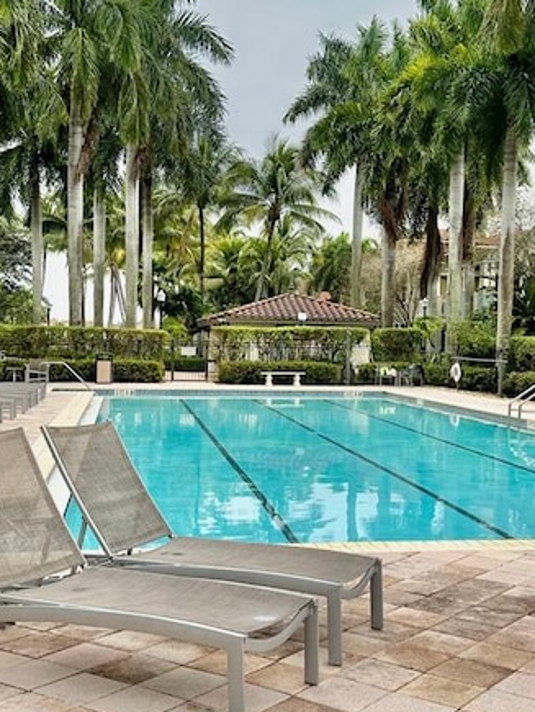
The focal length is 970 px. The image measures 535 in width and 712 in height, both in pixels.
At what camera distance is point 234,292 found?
176 ft

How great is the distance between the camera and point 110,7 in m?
29.4

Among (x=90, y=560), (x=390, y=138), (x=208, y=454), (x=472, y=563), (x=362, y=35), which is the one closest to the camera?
(x=90, y=560)

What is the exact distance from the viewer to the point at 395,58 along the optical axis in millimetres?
35756

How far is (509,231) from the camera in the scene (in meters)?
26.2

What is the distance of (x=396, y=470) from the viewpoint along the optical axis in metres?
13.2

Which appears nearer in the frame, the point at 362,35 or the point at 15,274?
the point at 362,35

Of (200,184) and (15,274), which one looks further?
(15,274)

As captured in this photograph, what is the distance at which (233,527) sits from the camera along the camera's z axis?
30.7ft

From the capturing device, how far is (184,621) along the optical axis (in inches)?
145

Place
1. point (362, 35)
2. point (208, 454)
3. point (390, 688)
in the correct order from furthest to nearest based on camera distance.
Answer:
point (362, 35)
point (208, 454)
point (390, 688)

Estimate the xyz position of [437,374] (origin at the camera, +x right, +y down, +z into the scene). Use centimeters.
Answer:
(526, 55, 2975)

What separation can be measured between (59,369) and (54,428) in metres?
24.3

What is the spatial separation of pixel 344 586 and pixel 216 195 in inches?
1713

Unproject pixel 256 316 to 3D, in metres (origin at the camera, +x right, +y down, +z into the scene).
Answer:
(-0.39, -1.41, 34.79)

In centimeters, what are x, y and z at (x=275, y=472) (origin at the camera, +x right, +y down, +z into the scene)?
(12, 154, 1295)

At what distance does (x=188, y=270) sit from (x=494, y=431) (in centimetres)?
3986

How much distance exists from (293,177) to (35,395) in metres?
30.6

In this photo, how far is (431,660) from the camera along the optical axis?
434cm

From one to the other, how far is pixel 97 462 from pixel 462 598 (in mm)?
2168

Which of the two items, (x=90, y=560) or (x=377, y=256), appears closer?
(x=90, y=560)

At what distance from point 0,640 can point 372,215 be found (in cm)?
3434

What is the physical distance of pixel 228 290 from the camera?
2116 inches
